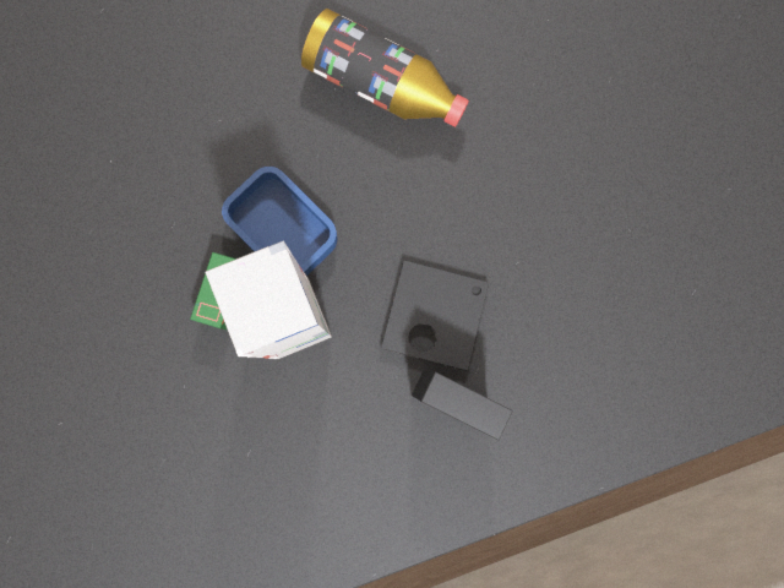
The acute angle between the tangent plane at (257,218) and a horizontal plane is 0 deg.
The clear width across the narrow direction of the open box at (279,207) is 6.5 centimetres.
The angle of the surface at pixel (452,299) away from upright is 90 deg.
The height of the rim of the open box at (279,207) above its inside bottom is 2.7 centimetres.
